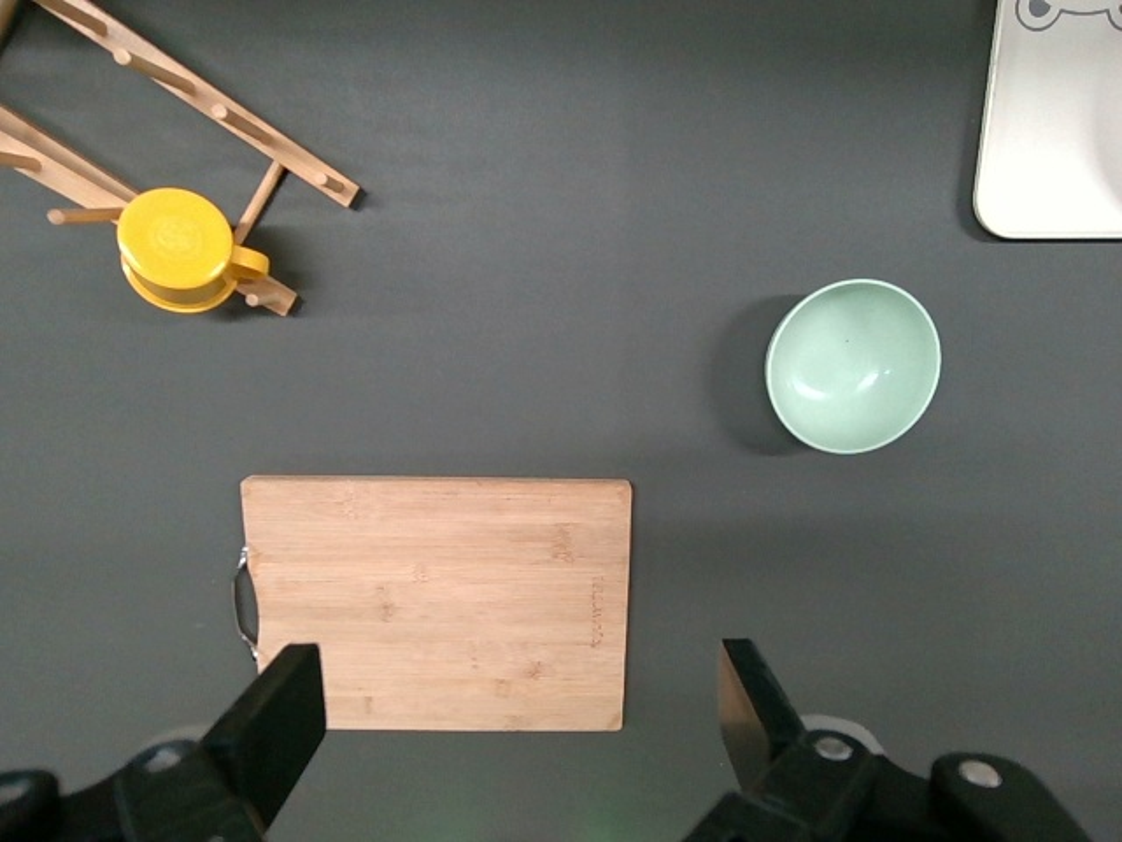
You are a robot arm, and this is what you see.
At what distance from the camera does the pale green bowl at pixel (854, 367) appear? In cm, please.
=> ~56 centimetres
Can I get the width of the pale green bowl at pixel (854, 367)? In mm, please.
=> ~132 millimetres
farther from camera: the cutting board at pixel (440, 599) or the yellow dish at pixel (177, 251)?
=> The cutting board
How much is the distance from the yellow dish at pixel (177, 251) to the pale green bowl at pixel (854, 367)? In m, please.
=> ~0.51 metres
